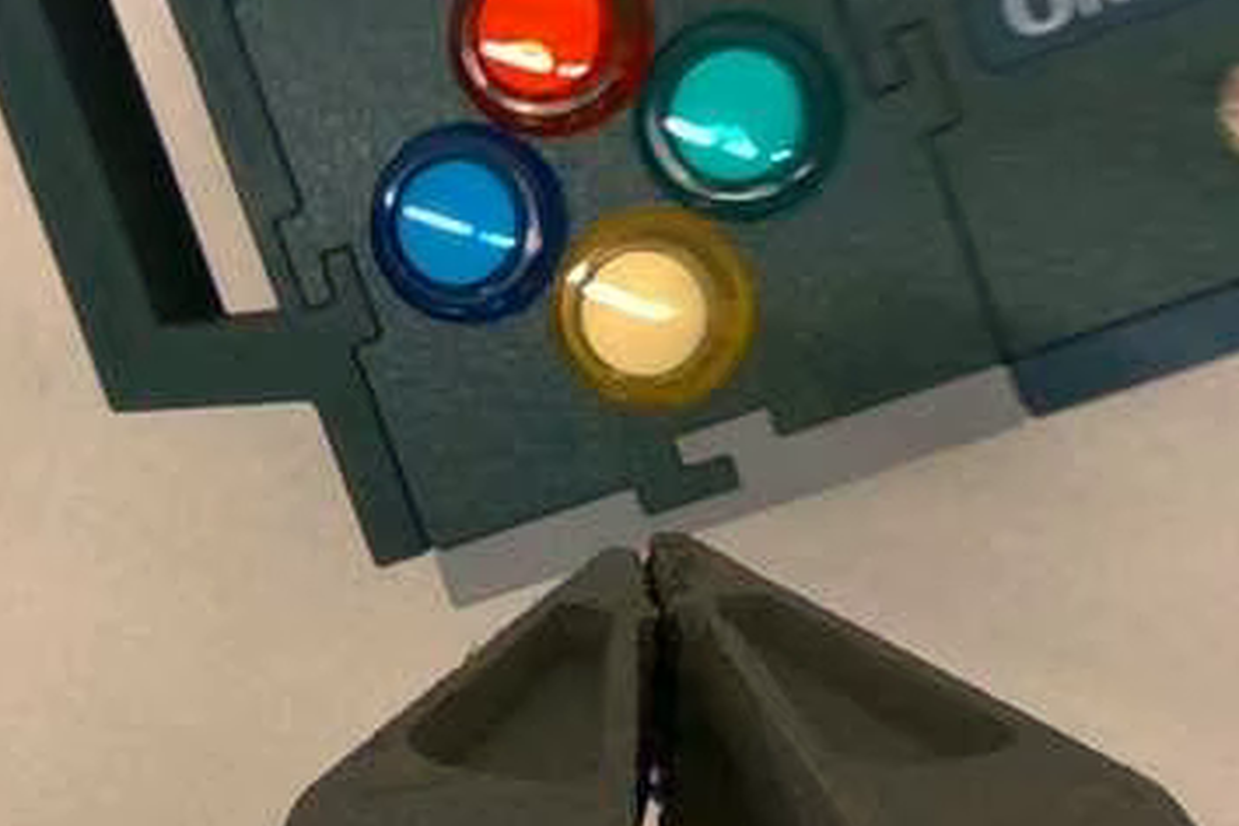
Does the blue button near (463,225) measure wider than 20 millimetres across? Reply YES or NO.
YES
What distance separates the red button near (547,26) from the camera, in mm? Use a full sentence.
The red button near (547,26) is at a depth of 232 millimetres.
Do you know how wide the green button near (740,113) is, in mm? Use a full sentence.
The real width of the green button near (740,113) is roughly 31 millimetres.
